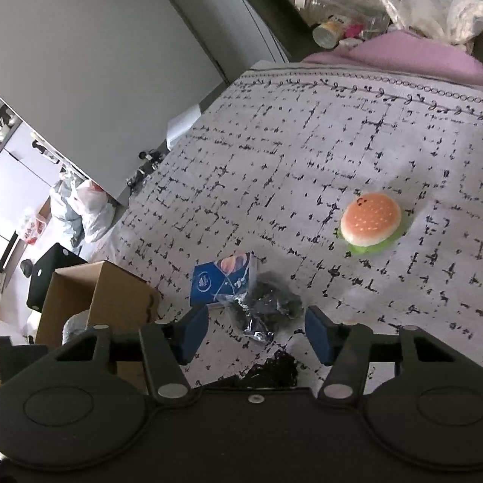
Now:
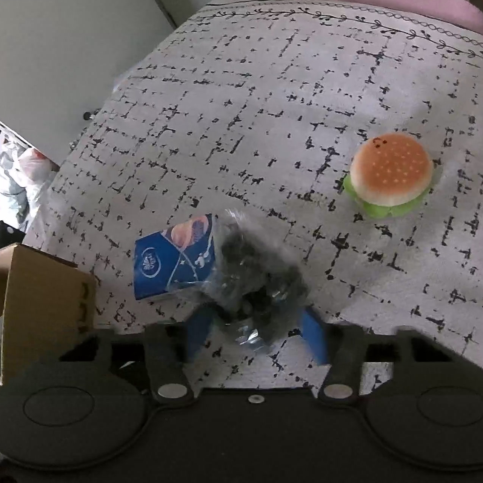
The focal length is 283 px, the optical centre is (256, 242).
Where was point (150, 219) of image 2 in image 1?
[205, 252]
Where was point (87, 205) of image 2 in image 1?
[154, 238]
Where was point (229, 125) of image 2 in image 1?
[265, 185]
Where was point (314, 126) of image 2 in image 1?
[324, 187]
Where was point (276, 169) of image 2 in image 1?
[295, 220]
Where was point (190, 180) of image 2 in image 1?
[235, 225]
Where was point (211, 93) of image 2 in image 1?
[252, 157]
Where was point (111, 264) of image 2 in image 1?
[173, 283]
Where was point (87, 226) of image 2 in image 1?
[153, 254]
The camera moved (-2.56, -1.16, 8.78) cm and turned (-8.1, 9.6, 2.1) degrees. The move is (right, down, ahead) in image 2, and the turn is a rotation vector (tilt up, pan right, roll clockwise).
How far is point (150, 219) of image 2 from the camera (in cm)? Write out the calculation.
Same point in image 1: (205, 252)
Lens distortion: too large to triangulate
Depth by eye ≈ 23.8 cm
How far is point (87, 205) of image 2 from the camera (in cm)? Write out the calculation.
Same point in image 1: (154, 238)
Lens distortion: too large to triangulate
Depth by eye ≈ 27.2 cm
